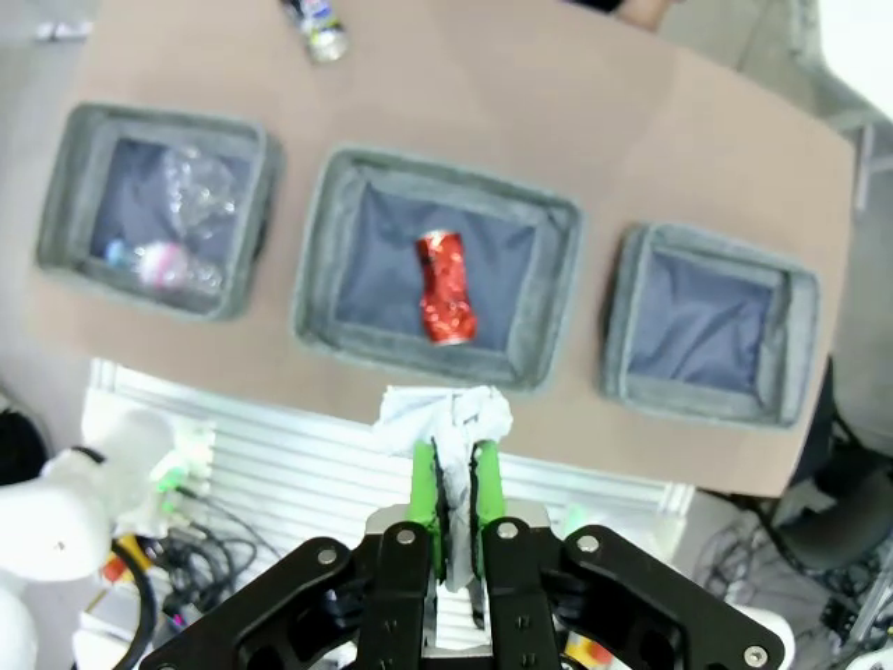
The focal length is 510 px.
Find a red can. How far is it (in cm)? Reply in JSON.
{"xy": [444, 286], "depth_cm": 55.2}
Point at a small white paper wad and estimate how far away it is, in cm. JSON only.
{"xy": [447, 413], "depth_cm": 14.7}
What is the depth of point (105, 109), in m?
0.480
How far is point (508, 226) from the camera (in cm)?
58.7
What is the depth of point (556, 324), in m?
0.545
